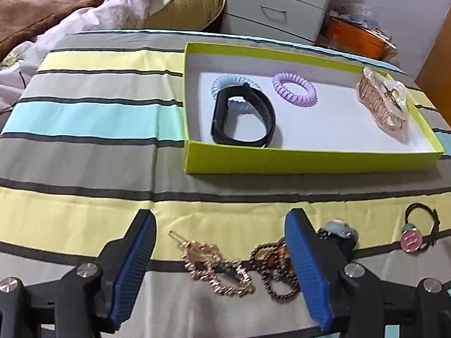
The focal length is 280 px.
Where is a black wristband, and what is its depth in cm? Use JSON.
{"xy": [260, 102], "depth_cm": 24.8}
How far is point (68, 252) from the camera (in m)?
0.152
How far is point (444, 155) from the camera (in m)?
0.286
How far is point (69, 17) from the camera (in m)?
0.480
